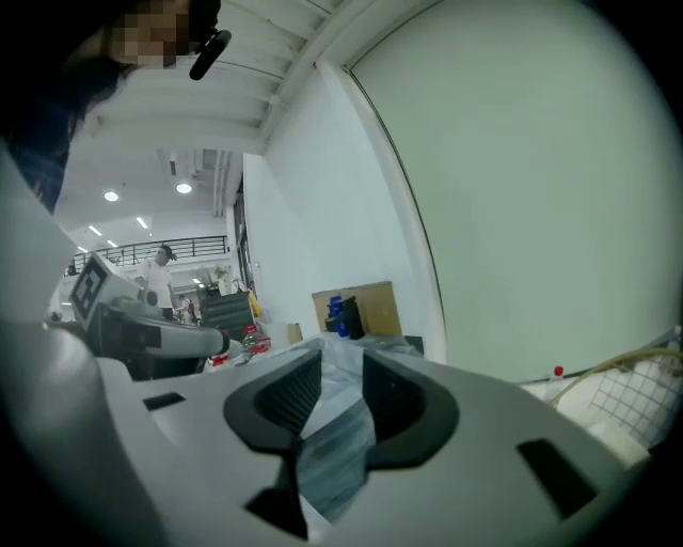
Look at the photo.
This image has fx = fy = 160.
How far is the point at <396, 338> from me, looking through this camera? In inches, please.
Somewhere near 21.0 in.

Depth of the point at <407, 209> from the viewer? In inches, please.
Looks like 22.9 in.

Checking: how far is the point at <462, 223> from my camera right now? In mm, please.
Looks like 498 mm.

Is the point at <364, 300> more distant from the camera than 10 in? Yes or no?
yes

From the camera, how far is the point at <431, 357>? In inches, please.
That's 20.0 in.

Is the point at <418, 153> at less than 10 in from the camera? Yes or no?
no

